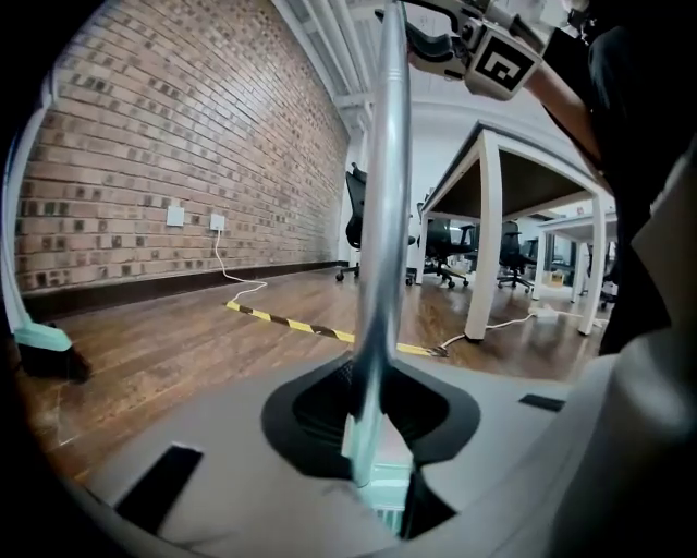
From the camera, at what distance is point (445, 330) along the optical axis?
543 millimetres

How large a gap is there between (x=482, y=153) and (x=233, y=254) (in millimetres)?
1316

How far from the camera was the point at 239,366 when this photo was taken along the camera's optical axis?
11.05 inches

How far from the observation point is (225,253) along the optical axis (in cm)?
83.0

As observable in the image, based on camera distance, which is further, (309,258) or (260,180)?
(309,258)

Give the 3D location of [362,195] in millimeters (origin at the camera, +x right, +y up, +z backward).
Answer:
(58, 754, -1425)

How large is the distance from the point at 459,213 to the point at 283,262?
1.614 m

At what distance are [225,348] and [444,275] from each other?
5.812 feet

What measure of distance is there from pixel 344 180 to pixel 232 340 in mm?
2737

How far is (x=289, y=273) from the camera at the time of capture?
1.488m

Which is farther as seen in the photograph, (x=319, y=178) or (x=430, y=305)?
(x=319, y=178)

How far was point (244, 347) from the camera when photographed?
35.1 centimetres

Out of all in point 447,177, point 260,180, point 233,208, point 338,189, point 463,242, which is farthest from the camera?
point 338,189

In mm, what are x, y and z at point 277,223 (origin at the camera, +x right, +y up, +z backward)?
(-643, 436, -1234)

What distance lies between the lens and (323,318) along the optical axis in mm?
592

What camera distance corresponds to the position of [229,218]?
31.87 inches

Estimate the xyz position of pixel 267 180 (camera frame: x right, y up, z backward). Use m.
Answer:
(-0.655, 0.717, -1.027)

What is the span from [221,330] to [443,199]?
1.386m

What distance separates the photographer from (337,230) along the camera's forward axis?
8.186ft

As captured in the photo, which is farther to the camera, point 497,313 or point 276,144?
point 276,144

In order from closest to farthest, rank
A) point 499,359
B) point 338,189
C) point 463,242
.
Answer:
point 499,359 → point 463,242 → point 338,189

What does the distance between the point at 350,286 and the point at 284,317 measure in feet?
2.328

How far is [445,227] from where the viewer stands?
5.660 ft
